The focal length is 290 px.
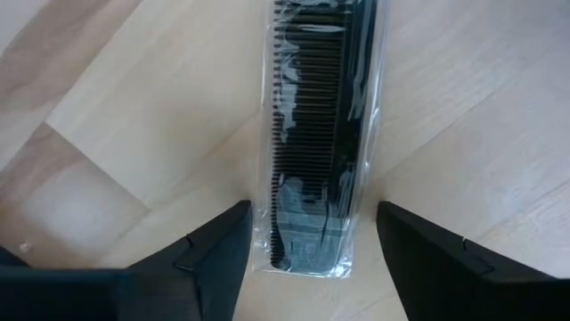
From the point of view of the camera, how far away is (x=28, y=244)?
4.26 inches

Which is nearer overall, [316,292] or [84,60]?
[84,60]

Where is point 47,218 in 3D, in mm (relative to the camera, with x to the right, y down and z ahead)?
(-88, 20, 104)

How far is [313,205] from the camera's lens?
0.096 m

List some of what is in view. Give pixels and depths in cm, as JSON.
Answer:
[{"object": "black comb", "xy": [317, 134], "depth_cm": 8.8}]

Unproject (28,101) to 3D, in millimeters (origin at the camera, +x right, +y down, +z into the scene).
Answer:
(-81, -19, 89)

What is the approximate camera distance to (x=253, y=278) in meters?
0.116

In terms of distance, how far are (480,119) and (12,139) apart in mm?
152

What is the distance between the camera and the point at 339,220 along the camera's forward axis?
98mm

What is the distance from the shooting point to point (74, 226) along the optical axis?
0.106 m

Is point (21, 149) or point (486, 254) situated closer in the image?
point (486, 254)

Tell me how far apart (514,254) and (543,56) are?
2.93 inches

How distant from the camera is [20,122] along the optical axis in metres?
0.091

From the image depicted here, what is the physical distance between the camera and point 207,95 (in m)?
0.089

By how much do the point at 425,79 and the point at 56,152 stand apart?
0.121 metres

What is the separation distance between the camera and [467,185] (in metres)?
0.101

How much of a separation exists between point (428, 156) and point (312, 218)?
0.045 metres

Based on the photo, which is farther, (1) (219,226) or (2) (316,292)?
(2) (316,292)
